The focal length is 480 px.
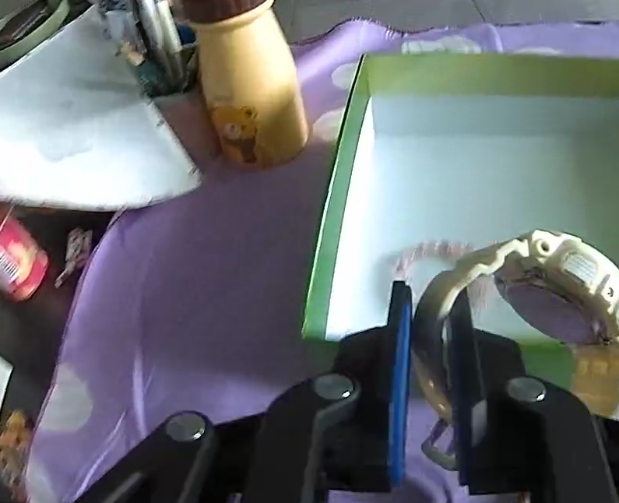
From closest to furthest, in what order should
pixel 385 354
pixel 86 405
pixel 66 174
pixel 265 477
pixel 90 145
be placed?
pixel 265 477, pixel 385 354, pixel 86 405, pixel 66 174, pixel 90 145

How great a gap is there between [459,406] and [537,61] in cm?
27.2

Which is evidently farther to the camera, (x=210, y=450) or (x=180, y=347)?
(x=180, y=347)

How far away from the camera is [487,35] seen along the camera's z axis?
42.1 centimetres

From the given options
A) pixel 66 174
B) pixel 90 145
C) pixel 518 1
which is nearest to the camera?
pixel 66 174

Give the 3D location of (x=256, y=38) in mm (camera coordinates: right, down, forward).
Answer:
(-39, -134, 288)

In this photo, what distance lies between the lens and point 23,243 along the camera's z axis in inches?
12.58

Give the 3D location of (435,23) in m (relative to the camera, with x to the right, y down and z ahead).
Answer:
(0.362, -0.685, 1.289)

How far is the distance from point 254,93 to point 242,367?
176mm

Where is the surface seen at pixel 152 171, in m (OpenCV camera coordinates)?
(-0.109, -0.050, 0.314)

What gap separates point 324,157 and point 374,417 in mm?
288

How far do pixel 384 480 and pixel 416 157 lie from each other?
11.23 inches

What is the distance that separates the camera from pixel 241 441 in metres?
0.08

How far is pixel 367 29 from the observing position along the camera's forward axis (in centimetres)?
44.0

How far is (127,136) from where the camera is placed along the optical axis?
322mm

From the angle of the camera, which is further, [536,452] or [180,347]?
[180,347]

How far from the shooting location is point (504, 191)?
0.967ft

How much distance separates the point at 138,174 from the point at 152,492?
271mm

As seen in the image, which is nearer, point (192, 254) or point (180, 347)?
point (180, 347)

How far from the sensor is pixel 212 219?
0.33 metres

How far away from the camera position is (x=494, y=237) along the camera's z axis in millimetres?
276

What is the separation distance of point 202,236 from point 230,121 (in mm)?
82

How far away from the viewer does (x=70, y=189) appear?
0.27 m
